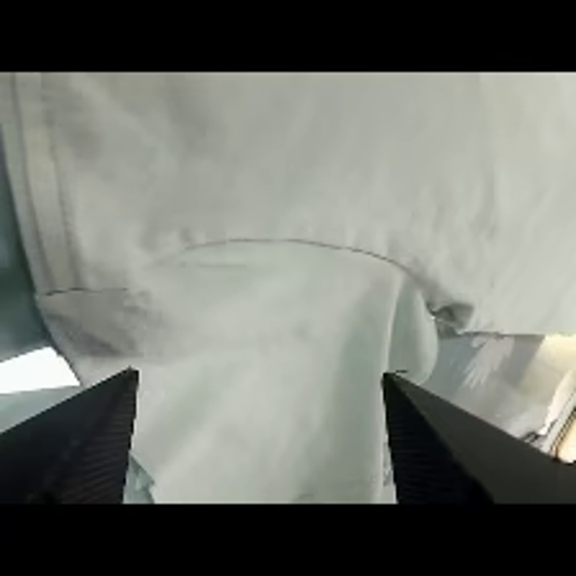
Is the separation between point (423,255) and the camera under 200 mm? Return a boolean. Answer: false
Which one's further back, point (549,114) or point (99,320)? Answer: point (549,114)
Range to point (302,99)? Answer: roughly 194 mm
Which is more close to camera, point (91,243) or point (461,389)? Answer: point (91,243)
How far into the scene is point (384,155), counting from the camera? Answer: roughly 244 mm
